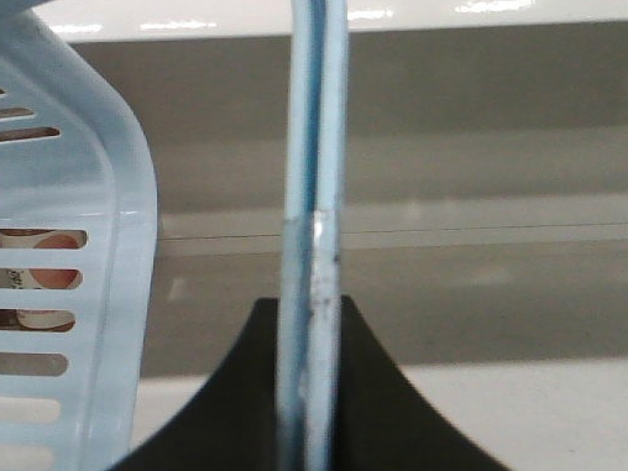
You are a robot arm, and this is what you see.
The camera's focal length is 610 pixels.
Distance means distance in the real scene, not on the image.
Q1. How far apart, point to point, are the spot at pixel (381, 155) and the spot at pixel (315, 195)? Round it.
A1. About 47 cm.

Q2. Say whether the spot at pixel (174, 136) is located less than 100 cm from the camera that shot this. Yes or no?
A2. Yes.

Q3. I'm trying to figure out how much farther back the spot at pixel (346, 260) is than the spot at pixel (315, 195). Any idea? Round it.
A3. Looks like 52 cm.

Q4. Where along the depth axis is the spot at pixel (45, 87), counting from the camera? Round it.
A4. Somewhere near 20 cm.

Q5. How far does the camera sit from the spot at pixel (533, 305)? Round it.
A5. About 55 cm.

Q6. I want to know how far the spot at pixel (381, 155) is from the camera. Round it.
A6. The spot at pixel (381, 155) sits about 55 cm away.

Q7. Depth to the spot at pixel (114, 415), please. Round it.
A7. 24 cm from the camera.

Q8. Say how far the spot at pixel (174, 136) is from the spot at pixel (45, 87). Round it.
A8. My estimate is 35 cm.

